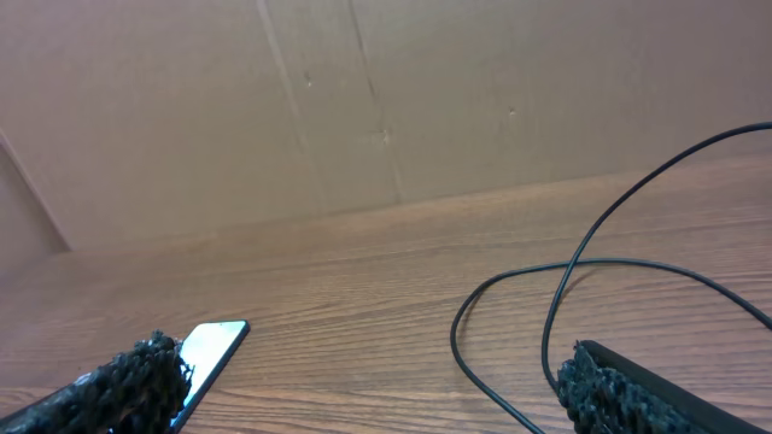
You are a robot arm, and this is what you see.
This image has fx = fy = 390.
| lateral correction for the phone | left |
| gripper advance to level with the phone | 262mm |
